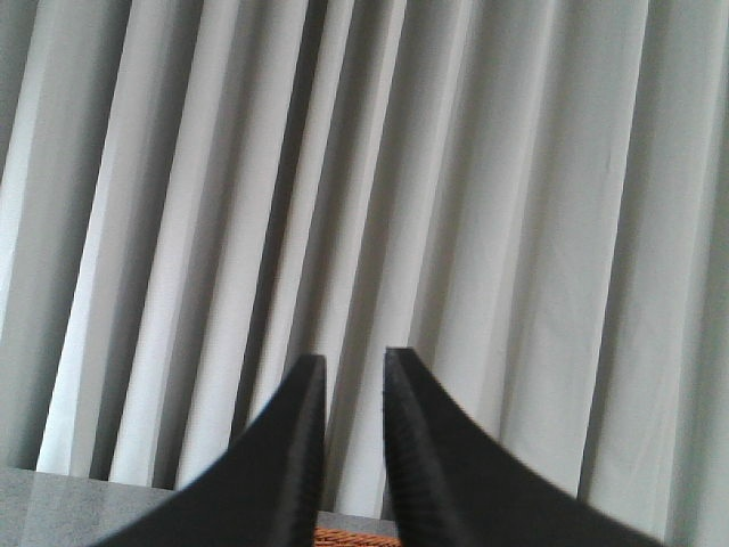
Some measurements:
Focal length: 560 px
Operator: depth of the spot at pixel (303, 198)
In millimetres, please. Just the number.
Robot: 807
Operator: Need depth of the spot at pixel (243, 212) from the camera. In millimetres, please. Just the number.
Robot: 797
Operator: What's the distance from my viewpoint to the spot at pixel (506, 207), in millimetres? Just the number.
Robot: 818
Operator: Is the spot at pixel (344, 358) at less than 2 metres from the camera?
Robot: Yes
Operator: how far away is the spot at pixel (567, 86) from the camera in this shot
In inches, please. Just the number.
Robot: 33
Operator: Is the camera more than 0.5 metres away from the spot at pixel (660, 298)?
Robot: Yes
